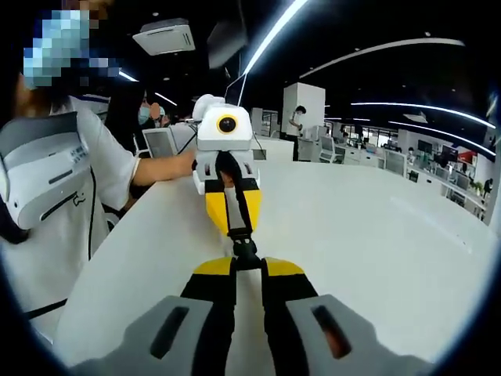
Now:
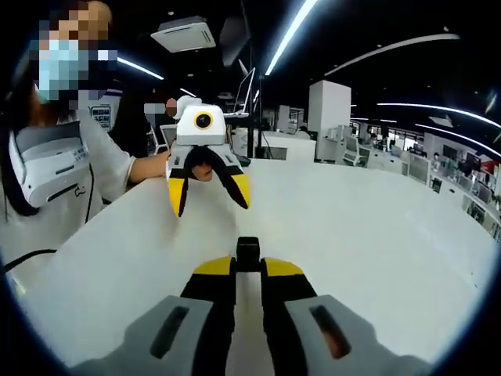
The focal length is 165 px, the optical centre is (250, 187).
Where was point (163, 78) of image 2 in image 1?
[138, 81]
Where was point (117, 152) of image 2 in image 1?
[119, 151]
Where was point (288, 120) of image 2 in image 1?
[261, 122]
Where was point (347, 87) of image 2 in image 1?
[321, 88]
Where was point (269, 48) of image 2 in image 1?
[247, 51]
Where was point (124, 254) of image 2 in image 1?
[186, 257]
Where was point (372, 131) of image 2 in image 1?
[345, 130]
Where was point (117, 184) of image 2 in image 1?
[121, 187]
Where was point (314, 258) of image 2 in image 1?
[348, 229]
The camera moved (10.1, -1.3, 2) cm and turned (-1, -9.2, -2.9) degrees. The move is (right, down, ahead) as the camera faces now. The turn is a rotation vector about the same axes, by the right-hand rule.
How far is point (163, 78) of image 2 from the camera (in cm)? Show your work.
Match in image 1: (138, 81)
Lens distortion: too large to triangulate
Depth ≈ 384.1 cm
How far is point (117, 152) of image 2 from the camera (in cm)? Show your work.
Match in image 1: (119, 151)
Lens distortion: too large to triangulate
Depth ≈ 33.5 cm
